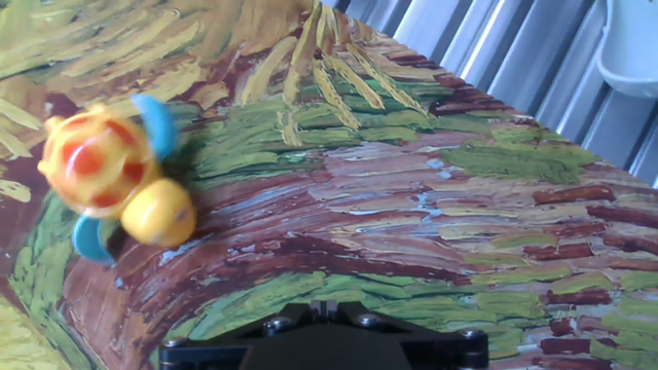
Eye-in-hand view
Question: What is the distance between point (41, 79) and point (36, 17), measured point to point?
[A] 1.8 inches [B] 1.1 inches
Answer: [A]

Question: So how far away from us is point (36, 17) in this picture?
[A] 4.1 inches [B] 13.4 inches [C] 24.0 inches [D] 7.4 inches
Answer: [B]

Question: Tell me the distance from the viewpoint to point (468, 116).
[A] 21.1 inches [B] 13.2 inches
Answer: [B]

